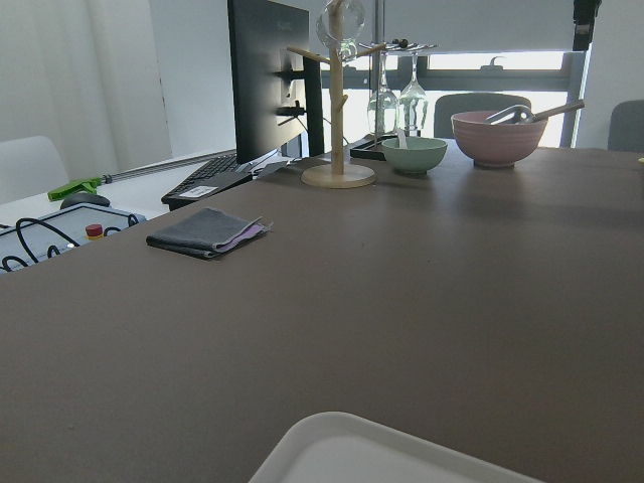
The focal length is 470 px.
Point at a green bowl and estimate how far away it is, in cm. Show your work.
Pixel: (424, 153)
Opposite edges: (384, 155), (443, 155)
Size in the image = 443 − 384 = 59 px
True size ≈ 11.6 cm
Distance = focal length × true size ÷ size in the image = 470 × 11.6 ÷ 59 = 92.4 cm
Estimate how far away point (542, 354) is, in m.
0.396
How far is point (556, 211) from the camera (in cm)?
72.5
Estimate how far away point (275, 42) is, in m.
1.013
